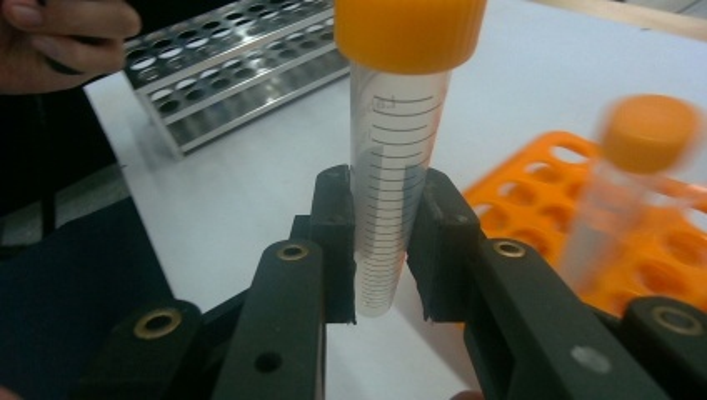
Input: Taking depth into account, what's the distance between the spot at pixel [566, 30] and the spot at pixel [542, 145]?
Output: ~268 mm
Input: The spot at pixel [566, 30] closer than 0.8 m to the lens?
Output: yes
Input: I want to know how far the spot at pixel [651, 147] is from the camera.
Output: I'd say 88 mm.
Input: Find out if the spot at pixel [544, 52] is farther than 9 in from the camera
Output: yes
